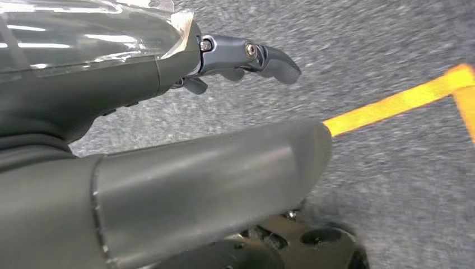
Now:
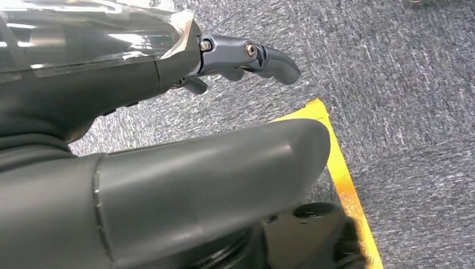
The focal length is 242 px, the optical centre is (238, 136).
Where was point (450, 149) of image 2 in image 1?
out of view
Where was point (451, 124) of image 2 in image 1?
out of view
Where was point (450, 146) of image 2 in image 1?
out of view
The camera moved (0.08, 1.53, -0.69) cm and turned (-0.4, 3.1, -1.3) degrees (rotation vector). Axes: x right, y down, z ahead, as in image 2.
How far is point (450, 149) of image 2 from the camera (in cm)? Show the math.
In image 1: out of view, so can't triangulate
Depth by eye ≈ 22.9 cm
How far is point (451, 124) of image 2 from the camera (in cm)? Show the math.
In image 1: out of view, so can't triangulate
Depth by eye ≈ 22.7 cm
